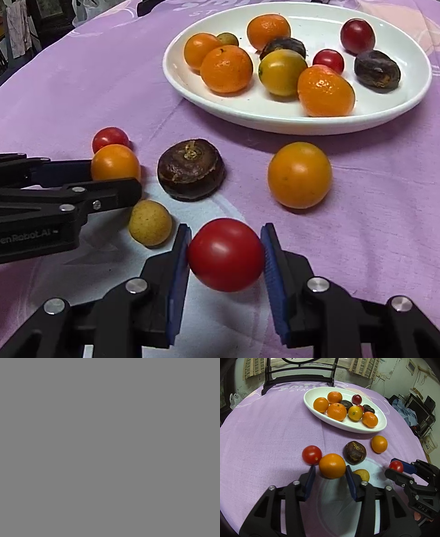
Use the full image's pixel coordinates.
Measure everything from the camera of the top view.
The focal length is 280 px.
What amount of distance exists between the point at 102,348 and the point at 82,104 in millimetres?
285

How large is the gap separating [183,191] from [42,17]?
1.931 m

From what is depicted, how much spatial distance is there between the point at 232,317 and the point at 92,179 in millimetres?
125

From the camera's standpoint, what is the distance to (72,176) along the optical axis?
180 mm

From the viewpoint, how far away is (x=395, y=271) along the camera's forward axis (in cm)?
12.4

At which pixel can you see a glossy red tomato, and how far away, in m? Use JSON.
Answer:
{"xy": [226, 254], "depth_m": 0.102}

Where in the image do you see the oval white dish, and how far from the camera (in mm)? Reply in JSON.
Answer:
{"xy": [403, 106], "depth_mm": 150}

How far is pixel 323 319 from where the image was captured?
0.064m

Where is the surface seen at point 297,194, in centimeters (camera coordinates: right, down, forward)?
(4.1, 0.8, 14.6)

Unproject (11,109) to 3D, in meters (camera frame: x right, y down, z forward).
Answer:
(-0.304, -0.094, 0.314)

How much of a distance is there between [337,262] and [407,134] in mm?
121

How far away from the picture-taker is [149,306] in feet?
0.243

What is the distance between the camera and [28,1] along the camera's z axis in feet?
4.138

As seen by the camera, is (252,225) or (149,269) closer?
(149,269)

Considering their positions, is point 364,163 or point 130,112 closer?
point 364,163

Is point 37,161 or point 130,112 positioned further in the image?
point 130,112

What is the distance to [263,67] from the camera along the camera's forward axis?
0.661ft

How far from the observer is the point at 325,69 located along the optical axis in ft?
0.569

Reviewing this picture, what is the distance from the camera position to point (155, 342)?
0.066 m
